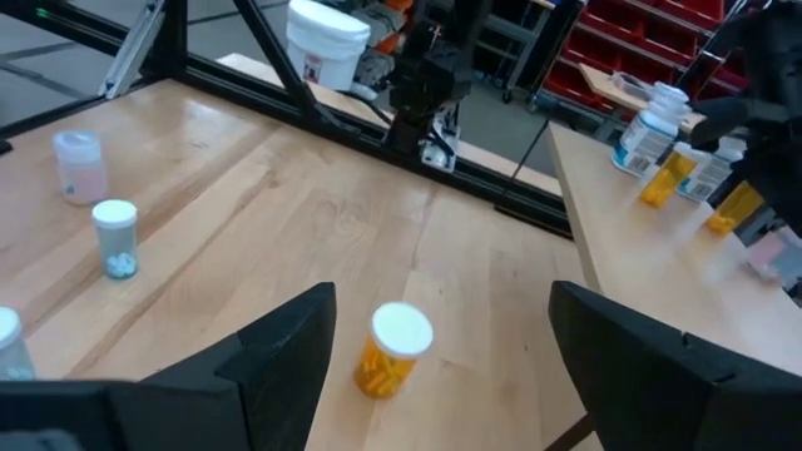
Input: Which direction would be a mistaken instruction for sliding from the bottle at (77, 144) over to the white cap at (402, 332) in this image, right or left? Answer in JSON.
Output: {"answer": "left"}
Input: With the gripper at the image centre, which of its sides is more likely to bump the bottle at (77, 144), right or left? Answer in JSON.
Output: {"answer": "left"}
